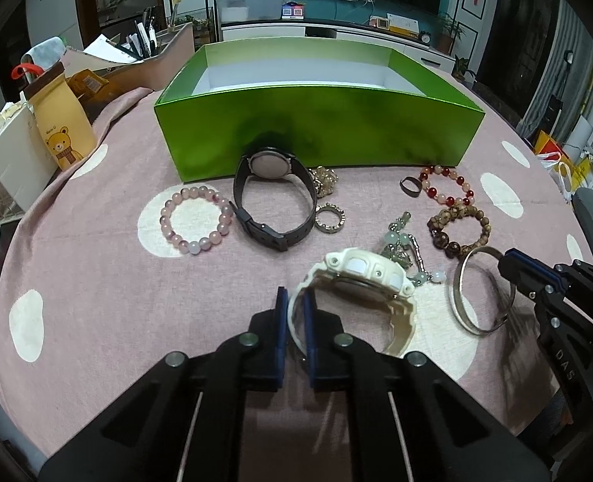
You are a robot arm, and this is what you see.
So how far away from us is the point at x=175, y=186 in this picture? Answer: 17.6 cm
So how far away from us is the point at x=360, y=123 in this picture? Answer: 15.4 cm
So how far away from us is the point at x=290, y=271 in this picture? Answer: 14.2 cm
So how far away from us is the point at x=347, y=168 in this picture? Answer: 19.4 cm
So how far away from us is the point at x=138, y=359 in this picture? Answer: 10.5 cm
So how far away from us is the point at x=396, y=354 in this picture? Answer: 11.0 cm
